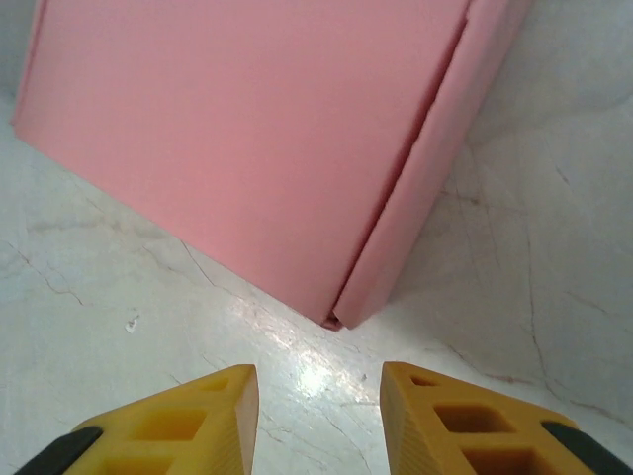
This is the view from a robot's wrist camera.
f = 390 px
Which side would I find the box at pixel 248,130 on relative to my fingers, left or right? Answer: Easy: left.
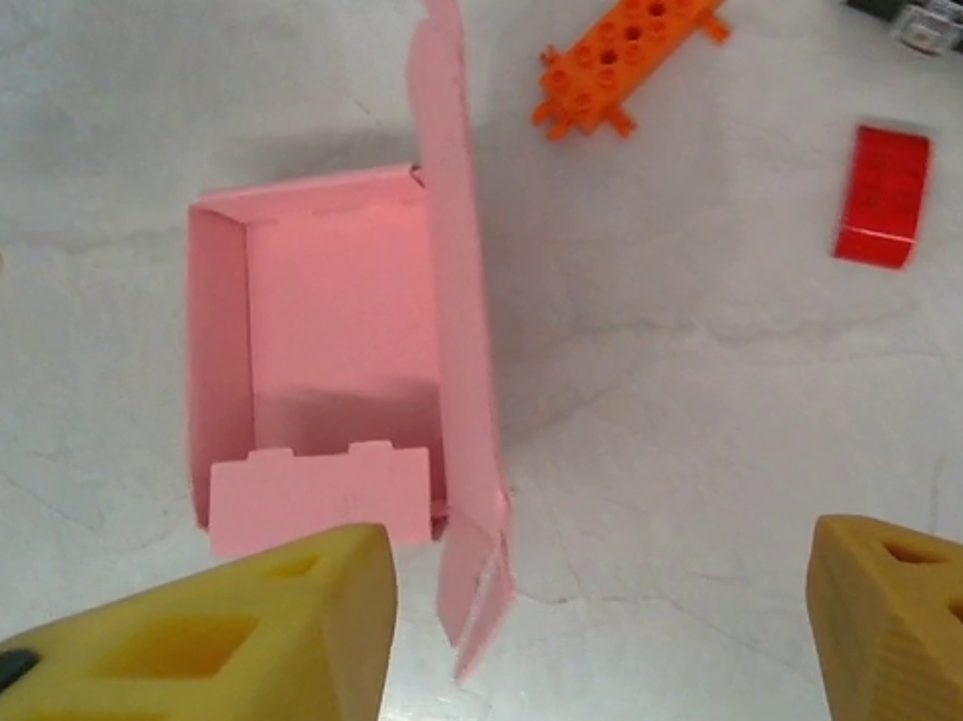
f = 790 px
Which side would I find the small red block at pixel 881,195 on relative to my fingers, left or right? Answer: Easy: right.
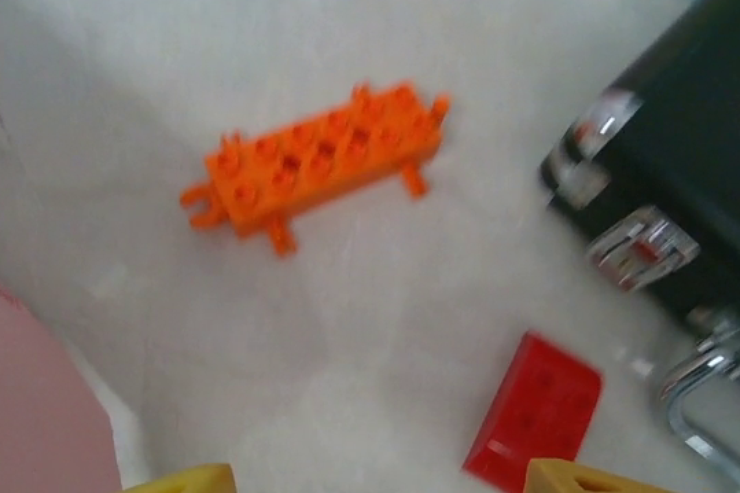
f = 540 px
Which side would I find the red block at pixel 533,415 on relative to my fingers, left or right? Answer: Easy: right.
